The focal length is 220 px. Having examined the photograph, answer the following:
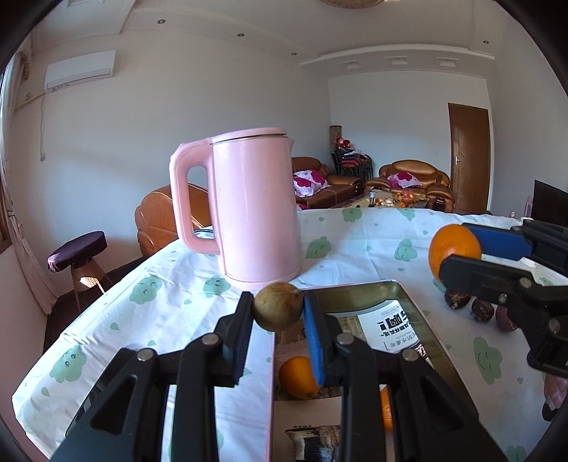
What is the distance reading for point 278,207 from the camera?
0.300 meters

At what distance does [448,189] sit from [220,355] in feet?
12.748

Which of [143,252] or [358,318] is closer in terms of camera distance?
[358,318]

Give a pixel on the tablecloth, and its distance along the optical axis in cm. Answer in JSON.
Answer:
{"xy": [170, 313], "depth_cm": 27.0}

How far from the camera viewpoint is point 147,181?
191.4 centimetres

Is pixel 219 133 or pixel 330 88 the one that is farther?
pixel 330 88

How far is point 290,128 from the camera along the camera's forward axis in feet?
10.819

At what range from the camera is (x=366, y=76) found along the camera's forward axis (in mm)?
3225

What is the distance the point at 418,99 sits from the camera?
2800 millimetres

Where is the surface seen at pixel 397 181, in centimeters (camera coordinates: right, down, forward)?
(190.0, -98.4, 299.4)

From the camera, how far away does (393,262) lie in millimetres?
354

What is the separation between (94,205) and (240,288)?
2.138 metres

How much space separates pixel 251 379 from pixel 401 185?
3.527m

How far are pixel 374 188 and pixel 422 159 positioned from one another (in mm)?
1376

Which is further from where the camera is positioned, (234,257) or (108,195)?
(108,195)

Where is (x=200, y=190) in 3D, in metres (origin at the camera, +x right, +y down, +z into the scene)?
(-0.487, -0.332, 1.277)

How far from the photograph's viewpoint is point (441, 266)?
0.277 ft

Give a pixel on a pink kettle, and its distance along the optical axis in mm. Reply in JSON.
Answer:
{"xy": [249, 206], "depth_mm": 286}

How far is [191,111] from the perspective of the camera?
2.061 meters
